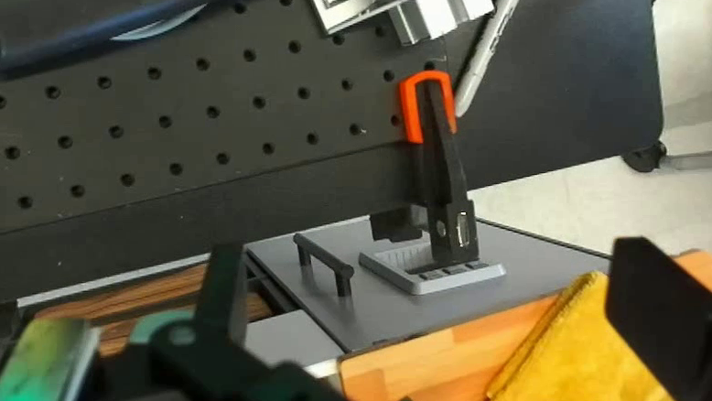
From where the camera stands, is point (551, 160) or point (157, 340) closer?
point (157, 340)

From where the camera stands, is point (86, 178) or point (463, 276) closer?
point (86, 178)

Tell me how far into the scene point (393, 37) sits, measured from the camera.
0.377 m

